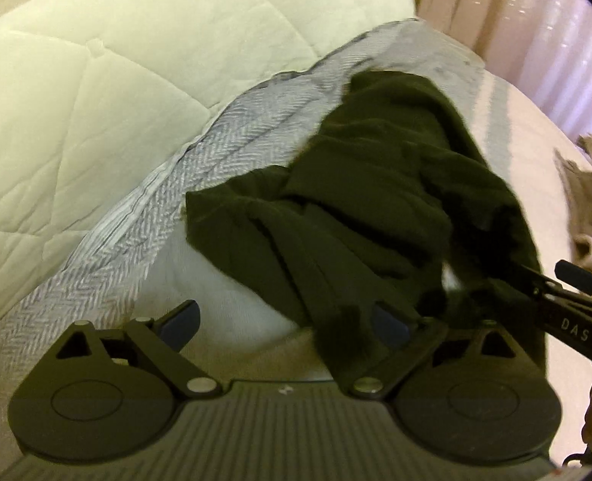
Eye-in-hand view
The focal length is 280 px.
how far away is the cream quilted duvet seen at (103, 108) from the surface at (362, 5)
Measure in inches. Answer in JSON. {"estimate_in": 20.2}
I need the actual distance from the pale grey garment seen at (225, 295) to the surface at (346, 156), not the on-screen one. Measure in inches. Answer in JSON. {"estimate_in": 5.6}
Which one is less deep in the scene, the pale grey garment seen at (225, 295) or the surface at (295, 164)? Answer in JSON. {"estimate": "pale grey garment seen at (225, 295)"}
